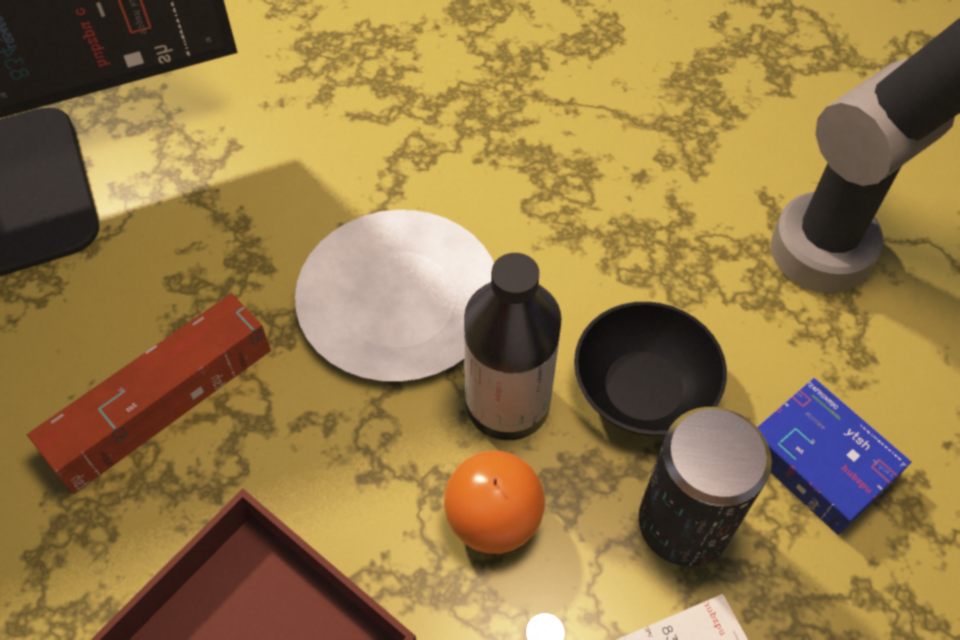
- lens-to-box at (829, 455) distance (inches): 28
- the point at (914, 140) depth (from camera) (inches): 27
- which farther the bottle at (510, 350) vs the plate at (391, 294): plate
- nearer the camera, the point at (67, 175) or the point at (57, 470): point at (57, 470)
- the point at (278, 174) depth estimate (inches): 35
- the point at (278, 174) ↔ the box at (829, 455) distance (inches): 20
